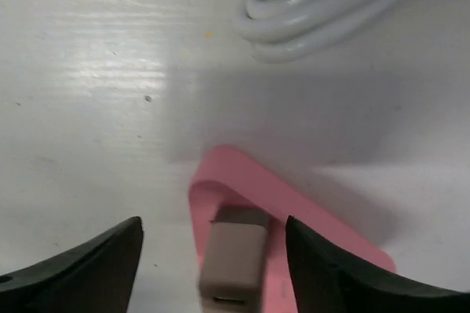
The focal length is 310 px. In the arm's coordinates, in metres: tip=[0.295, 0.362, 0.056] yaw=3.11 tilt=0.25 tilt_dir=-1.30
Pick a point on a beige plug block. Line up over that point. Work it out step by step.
Beige plug block: at (230, 283)
Spot straight below the gripper: (212, 225)
Error right in the image ~ 0.010 m
Error up in the image ~ -0.001 m
Image right, in the arm's axes = (cos(yaw), sin(yaw)) = (cos(3.11), sin(3.11)) = (-1.000, 0.032)
Image up, in the arm's axes = (-sin(yaw), cos(yaw)) = (-0.032, -1.000)
Move = error right * image right + error up * image up = 0.010 * (-1.000, 0.032) + (-0.001) * (-0.032, -1.000) = (-0.010, 0.001) m
Target = tip + move = (0.295, 0.362) + (-0.010, 0.001) = (0.285, 0.363) m
Distance to move = sqrt((-0.010)**2 + 0.001**2) = 0.010 m
Lined up already (within 0.02 m)? 0.010 < 0.02, so yes
